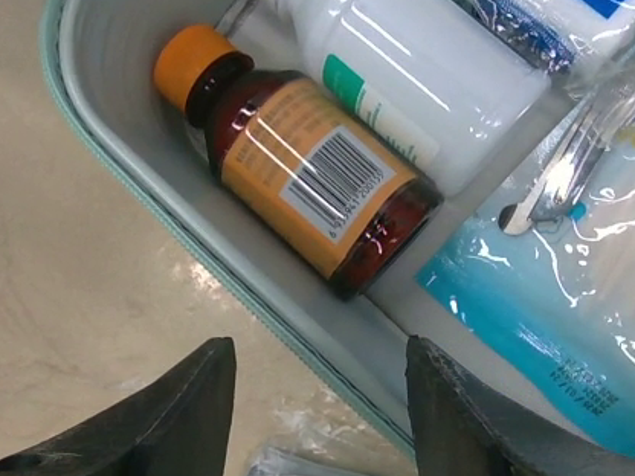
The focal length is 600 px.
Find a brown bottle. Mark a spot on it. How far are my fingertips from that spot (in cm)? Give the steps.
Where the fingertips would meet: at (317, 352), depth: about 14.9 cm
Brown bottle: at (302, 162), depth: about 17.5 cm
Forward = object depth - fingertip depth = 17.5 - 14.9 = 2.6 cm
Right of the fingertips: about -0.5 cm
Down from the fingertips: about -5.2 cm
Total distance = sqrt(forward^2 + right^2 + down^2) = sqrt(2.6^2 + (-0.5)^2 + (-5.2)^2) = 5.8 cm
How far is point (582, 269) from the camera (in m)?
0.19
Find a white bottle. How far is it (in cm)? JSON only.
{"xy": [411, 64], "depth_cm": 16.9}
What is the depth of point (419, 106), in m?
0.17
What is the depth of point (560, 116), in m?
0.19
